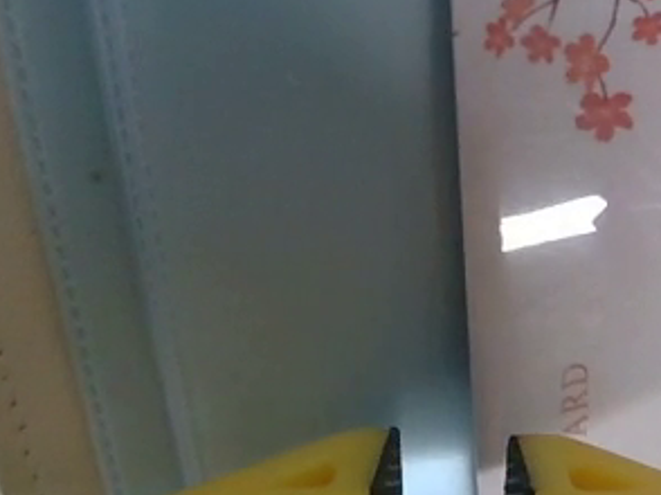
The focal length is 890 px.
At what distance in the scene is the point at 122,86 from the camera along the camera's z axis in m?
0.083

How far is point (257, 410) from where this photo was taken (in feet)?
0.329

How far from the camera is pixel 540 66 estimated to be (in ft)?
0.274

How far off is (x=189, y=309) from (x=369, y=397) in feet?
0.073

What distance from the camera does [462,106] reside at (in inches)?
3.33

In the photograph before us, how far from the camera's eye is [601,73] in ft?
0.278

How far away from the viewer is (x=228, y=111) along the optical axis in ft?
0.278

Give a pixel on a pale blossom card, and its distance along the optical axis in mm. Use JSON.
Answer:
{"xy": [644, 257], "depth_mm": 95}

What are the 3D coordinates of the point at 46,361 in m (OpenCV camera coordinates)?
(-0.029, 0.011, 0.097)

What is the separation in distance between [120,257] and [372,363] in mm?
29

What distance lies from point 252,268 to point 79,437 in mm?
27

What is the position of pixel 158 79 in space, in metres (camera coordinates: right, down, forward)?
(-0.016, -0.016, 0.083)

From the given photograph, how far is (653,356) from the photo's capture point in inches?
3.99

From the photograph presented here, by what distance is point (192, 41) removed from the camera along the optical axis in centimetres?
8.2

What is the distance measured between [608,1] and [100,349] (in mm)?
62

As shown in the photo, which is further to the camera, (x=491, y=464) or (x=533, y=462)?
(x=491, y=464)

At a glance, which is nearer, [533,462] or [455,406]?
[533,462]
